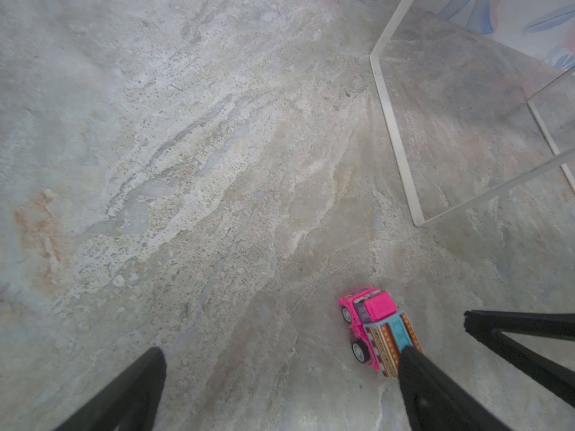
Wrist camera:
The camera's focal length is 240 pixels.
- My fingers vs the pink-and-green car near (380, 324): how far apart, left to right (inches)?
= 2.3 to the right
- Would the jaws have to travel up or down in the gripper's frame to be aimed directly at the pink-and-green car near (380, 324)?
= down
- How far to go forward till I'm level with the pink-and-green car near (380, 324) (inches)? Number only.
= 1.6
